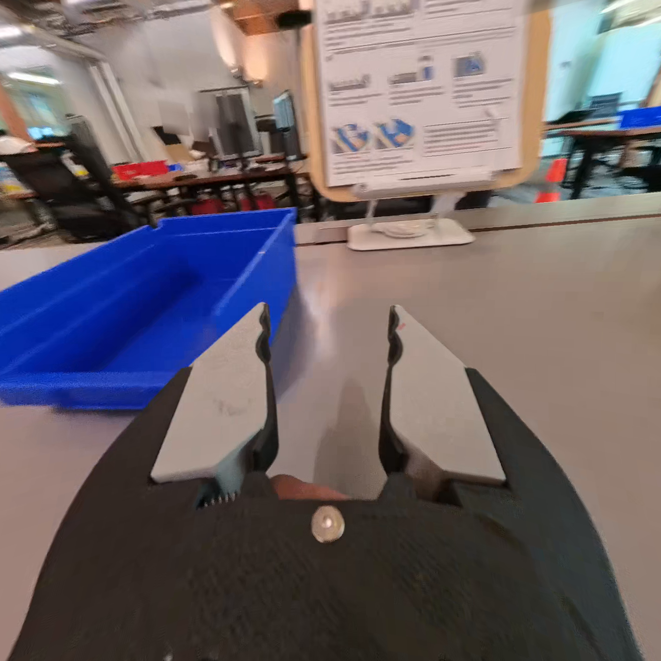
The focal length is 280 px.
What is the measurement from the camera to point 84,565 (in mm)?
47

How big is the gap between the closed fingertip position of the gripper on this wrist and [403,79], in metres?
0.428

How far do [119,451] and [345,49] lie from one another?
53.2cm

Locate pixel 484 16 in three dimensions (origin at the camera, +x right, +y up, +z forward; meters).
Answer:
(0.205, 0.420, 0.370)

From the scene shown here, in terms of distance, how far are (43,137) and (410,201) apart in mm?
5221

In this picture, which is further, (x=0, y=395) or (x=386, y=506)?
(x=0, y=395)

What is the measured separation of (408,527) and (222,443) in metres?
0.045

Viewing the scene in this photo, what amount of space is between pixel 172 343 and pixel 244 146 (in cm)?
169.8

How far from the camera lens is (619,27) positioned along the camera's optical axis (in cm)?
437.9

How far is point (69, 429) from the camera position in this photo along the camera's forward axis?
238 millimetres

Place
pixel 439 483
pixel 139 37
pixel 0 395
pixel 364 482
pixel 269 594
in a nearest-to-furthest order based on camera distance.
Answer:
pixel 269 594 → pixel 439 483 → pixel 364 482 → pixel 0 395 → pixel 139 37

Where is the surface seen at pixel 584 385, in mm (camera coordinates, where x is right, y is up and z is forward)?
(206, -44, 225)

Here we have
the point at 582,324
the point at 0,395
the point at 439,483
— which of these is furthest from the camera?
the point at 582,324

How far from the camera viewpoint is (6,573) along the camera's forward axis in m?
0.158

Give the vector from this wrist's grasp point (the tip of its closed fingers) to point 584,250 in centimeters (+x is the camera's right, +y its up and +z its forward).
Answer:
(39.2, 10.9, 27.5)

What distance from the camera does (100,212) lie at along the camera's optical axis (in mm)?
2182

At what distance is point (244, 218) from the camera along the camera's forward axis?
40.8 centimetres

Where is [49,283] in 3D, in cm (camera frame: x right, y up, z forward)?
(-27.6, 4.6, 27.2)

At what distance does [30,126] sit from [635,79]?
9785mm

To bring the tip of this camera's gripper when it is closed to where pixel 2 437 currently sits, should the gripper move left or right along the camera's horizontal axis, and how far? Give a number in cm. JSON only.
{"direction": "left", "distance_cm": 28.2}

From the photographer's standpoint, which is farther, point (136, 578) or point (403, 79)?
point (403, 79)

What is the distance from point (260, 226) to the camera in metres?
0.412

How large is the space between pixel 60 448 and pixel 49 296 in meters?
0.148

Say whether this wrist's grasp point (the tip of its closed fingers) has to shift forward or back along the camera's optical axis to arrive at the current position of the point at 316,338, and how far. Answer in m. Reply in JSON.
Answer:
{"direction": "forward", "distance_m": 0.159}

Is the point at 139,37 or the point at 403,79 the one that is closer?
the point at 403,79

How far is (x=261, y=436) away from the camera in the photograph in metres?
0.070

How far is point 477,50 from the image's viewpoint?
1.244 ft
